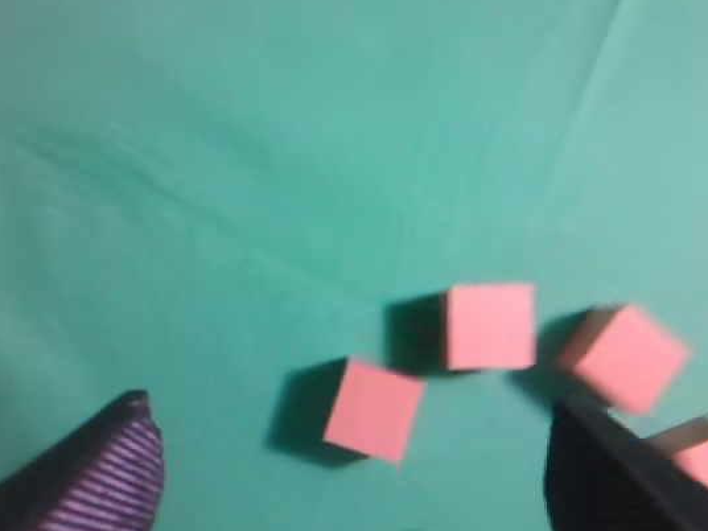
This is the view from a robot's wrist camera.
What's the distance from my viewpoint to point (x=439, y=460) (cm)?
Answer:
27.1cm
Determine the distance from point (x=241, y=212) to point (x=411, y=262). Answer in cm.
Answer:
7.6cm
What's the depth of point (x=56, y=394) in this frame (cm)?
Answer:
27.2cm
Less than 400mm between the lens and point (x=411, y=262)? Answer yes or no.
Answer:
Yes
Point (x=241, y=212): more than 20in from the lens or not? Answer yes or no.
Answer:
No
